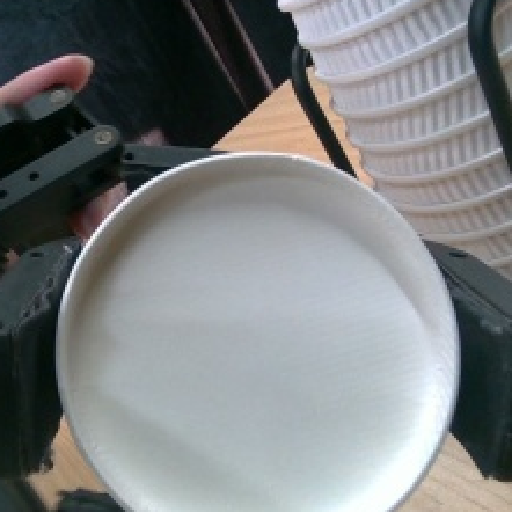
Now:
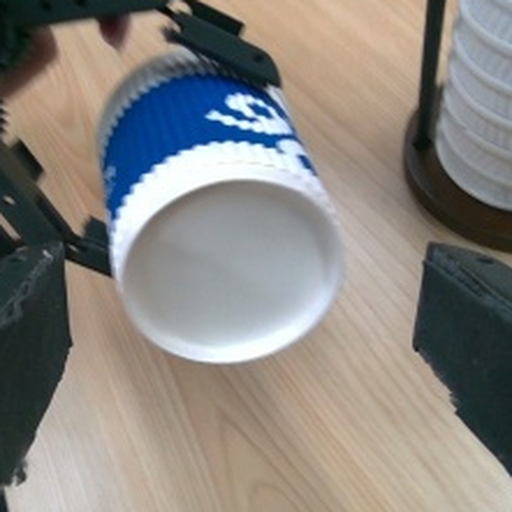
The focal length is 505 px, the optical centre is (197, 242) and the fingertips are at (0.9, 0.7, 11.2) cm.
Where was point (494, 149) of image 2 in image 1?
[458, 237]
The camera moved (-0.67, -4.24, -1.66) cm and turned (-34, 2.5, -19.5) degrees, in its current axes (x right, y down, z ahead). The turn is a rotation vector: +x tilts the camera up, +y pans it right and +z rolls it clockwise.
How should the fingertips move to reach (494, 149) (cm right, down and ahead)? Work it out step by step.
Match in image 1: (458, 237)
Lens distortion: small
With the camera's turn undone = (458, 237) rotated by (34, -2.5, 19.5) degrees = (506, 13)
Disparity in y = 13 − 149 = -136 px
Pixels from centre = 13 − 242 = -229 px
Depth = (focal length × move down − pixels from centre × move ahead) / disparity = (505 × (-4.24) − (-229) × (-1.66)) / (-136) = (-2141.2 − 380.14) / (-136) = -2521.34 / (-136) = 18.5 cm
Right of the camera = (x − centre x) × depth / focal length = (494 − 197) × 18.5 / 505 = 10.9 cm
Down from the camera = (y − centre y) × depth / focal length = (149 − 242) × 18.5 / 505 = -3.4 cm
From the fingertips = (right, down, depth) − fingertips = (10.9, -3.4, 18.5) − (0.9, 0.7, 11.2) = (10.0, -4.1, 7.3) cm
Between the fingers? no
